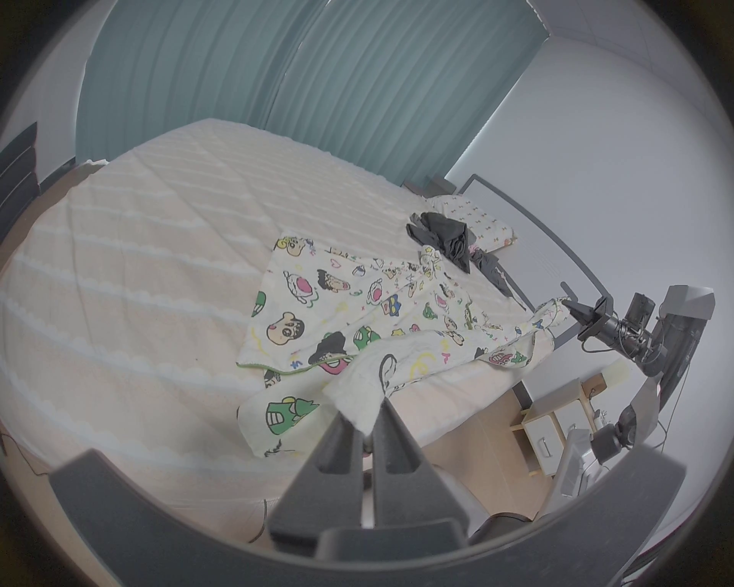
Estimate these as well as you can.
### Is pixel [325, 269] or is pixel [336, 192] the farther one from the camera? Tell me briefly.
Pixel [336, 192] sits farther back.

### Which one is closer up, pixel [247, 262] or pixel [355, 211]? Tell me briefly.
The closer one is pixel [247, 262].

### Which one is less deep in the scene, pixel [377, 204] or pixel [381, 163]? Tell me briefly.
The nearer one is pixel [377, 204].

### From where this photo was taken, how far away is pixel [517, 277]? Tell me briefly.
Its depth is about 115.5 cm.

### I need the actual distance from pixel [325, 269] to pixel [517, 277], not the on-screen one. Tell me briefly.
About 138.0 cm apart.

